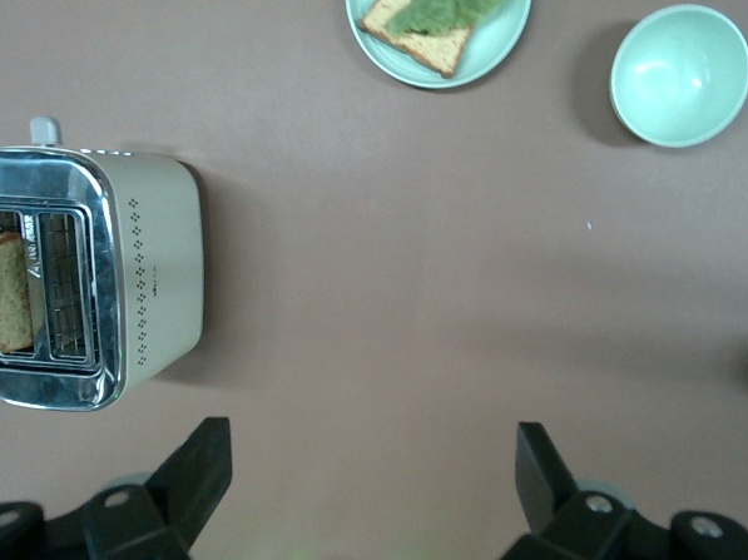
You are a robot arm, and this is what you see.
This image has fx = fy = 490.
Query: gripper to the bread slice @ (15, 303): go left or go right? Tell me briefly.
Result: My answer: left.
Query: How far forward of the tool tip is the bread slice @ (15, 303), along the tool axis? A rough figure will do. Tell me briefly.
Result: 11 inches.
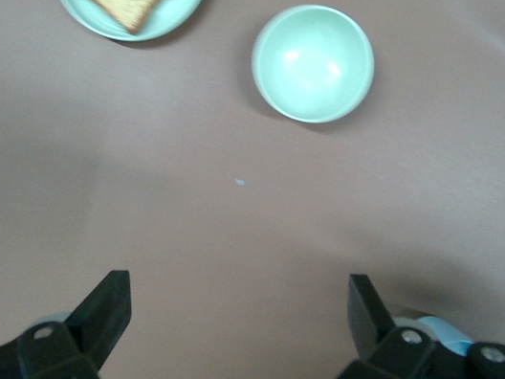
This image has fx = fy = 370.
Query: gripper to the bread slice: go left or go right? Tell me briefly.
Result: My answer: left.
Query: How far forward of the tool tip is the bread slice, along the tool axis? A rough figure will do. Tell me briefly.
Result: 13 inches.
